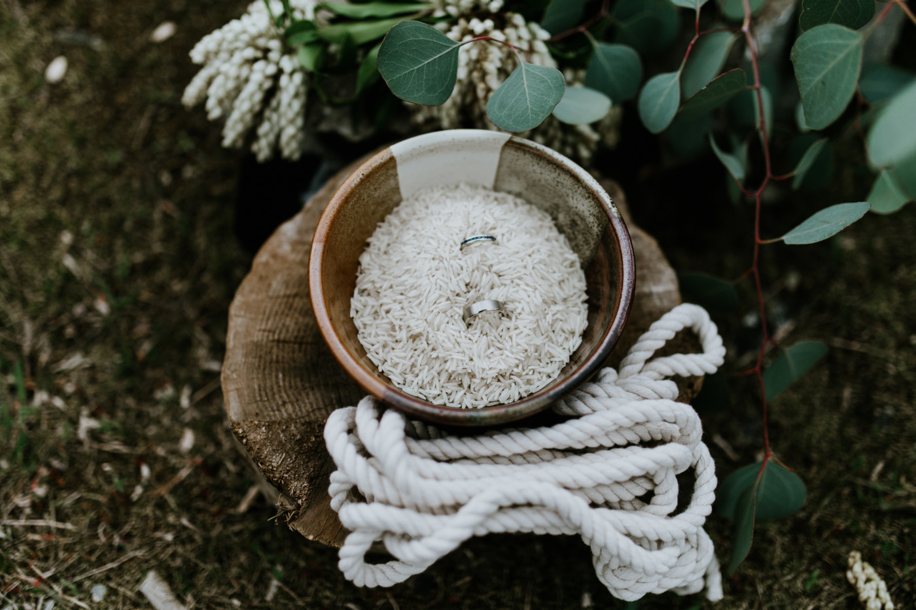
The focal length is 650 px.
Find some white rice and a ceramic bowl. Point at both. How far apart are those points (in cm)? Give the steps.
White rice: pixel (458, 278), depth ≈ 35.8 cm
Ceramic bowl: pixel (501, 176), depth ≈ 39.3 cm
Difference across the image ≈ 6.8 cm
Depth difference = 39.3 - 35.8 = 3.5 cm
Straight-line distance = sqrt(difference across the image^2 + depth difference^2) = sqrt(6.8^2 + 3.5^2) = 7.6 cm
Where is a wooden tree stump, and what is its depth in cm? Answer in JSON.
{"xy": [313, 379], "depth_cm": 37.7}
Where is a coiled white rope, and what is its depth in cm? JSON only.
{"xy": [544, 477], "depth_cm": 31.8}
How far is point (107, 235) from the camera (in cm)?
53.4
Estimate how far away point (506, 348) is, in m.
0.35
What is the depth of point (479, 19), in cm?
40.1
